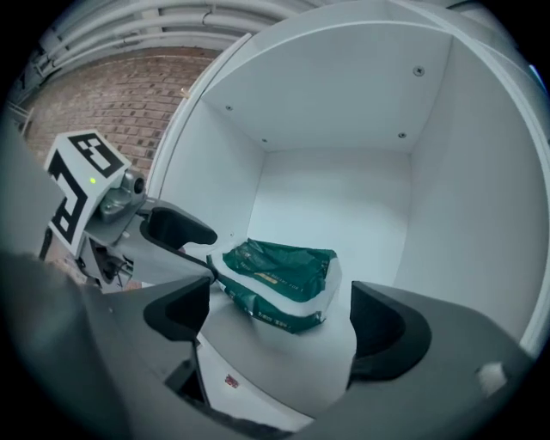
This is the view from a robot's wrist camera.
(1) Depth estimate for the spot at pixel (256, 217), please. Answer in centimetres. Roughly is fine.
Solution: approx. 36 centimetres
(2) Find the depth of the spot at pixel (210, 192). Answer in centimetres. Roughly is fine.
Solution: approx. 26 centimetres
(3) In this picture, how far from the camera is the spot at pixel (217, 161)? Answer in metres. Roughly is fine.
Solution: approx. 0.26 metres
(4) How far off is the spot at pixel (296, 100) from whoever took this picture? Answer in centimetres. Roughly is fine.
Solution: approx. 17 centimetres
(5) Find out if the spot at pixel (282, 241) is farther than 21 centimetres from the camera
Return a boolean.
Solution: true
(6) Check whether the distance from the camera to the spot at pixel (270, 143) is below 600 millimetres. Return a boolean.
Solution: true
